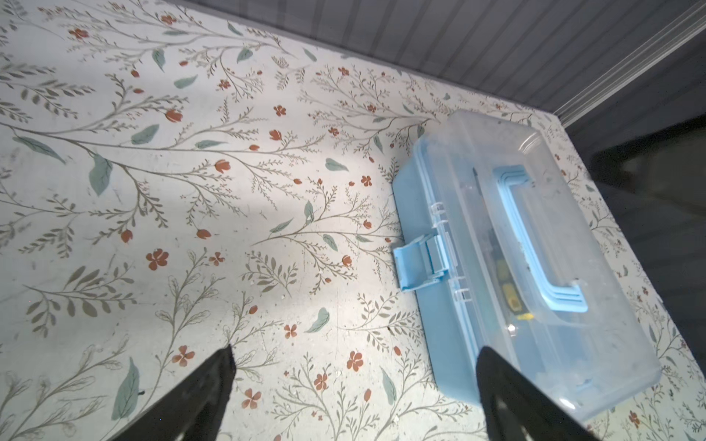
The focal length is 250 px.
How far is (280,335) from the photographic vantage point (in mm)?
226

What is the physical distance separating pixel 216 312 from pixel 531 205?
0.299 meters

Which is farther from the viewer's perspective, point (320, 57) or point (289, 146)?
point (320, 57)

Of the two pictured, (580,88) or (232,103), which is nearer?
(232,103)

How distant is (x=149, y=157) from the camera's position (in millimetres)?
244

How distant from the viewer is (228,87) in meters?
0.310

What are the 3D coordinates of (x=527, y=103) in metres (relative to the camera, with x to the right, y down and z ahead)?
(0.462, -0.292, 0.660)

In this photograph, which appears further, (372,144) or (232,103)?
(372,144)

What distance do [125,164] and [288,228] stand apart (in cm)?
16.0

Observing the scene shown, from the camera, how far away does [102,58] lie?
265mm

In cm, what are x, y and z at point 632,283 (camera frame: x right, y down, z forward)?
(53.2, 11.3, 47.3)

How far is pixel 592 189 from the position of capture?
56.4 cm

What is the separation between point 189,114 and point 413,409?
1.227 feet

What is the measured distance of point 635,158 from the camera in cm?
14.2

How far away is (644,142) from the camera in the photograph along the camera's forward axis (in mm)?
140

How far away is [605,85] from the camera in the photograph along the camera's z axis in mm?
612

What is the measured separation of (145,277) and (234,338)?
3.44 inches

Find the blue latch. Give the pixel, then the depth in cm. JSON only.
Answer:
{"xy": [416, 263], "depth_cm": 27.1}
